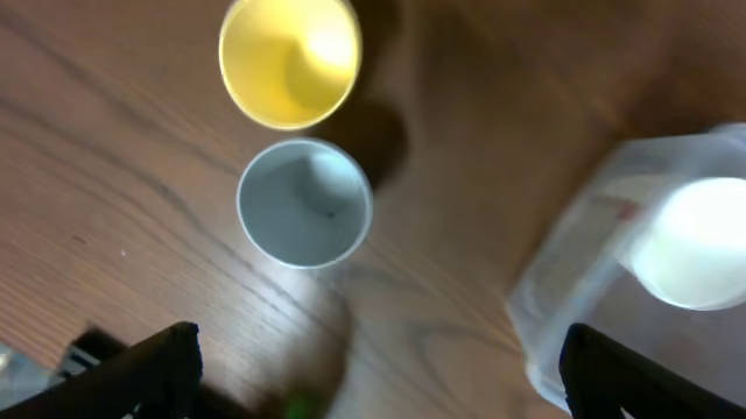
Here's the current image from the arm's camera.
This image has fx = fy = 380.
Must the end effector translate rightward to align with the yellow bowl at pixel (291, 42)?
no
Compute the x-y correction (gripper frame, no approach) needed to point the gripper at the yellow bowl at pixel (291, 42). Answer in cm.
6.0 centimeters left and 6.1 centimeters up
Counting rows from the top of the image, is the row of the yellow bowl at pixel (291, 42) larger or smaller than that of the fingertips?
smaller
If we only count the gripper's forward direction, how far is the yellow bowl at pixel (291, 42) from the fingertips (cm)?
22.5 centimeters
